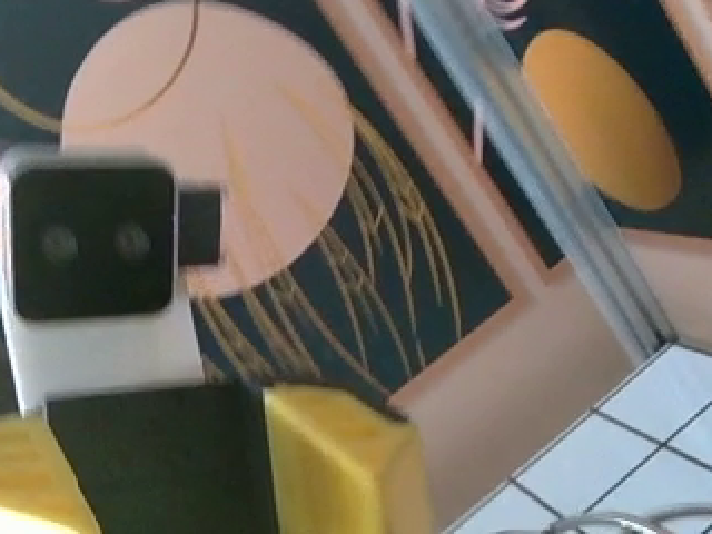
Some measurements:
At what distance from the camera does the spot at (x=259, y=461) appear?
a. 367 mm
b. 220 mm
b. 220 mm

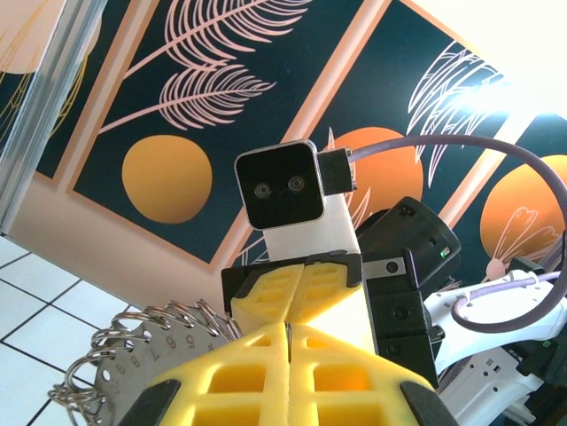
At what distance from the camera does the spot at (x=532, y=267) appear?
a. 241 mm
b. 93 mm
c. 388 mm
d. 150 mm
c. 388 mm

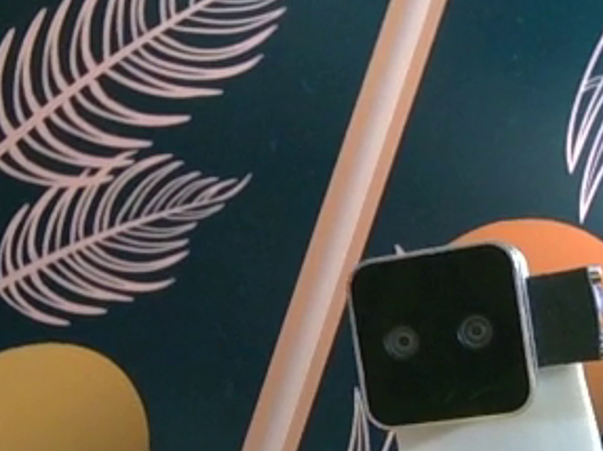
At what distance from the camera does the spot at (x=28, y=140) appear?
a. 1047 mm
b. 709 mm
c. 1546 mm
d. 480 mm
b. 709 mm

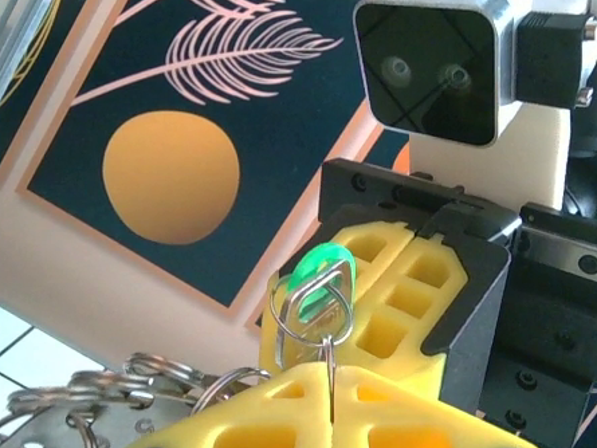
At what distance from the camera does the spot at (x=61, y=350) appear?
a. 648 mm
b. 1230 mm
a. 648 mm

